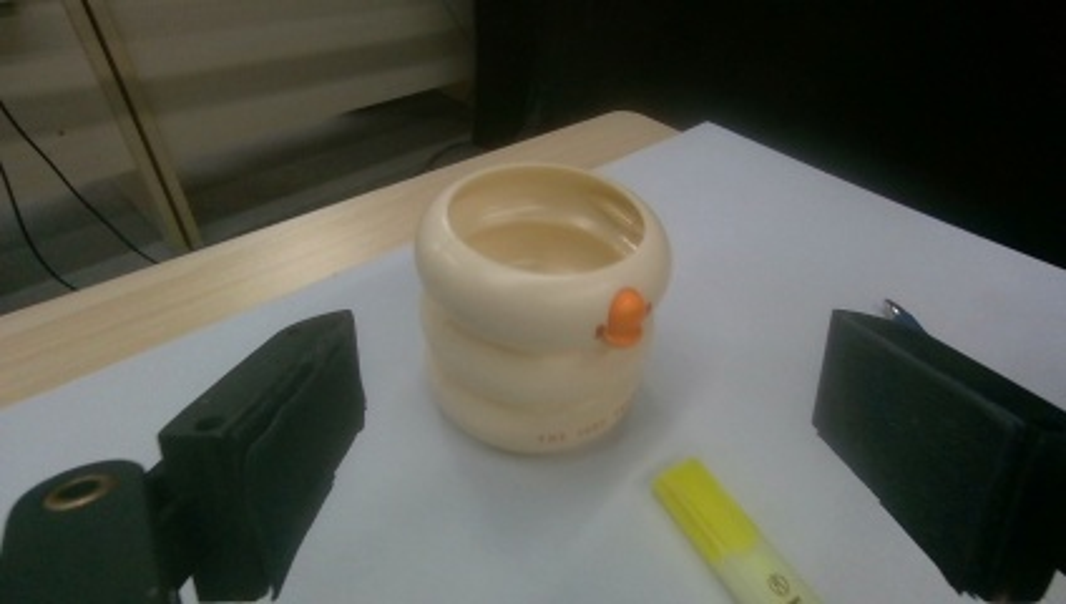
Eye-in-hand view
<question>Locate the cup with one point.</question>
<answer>(546,303)</answer>
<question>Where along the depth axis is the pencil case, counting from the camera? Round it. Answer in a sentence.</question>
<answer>I don't see any pencil case in this image.</answer>
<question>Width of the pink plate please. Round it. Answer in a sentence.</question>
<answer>I don't see the pink plate anywhere in the frame.</answer>
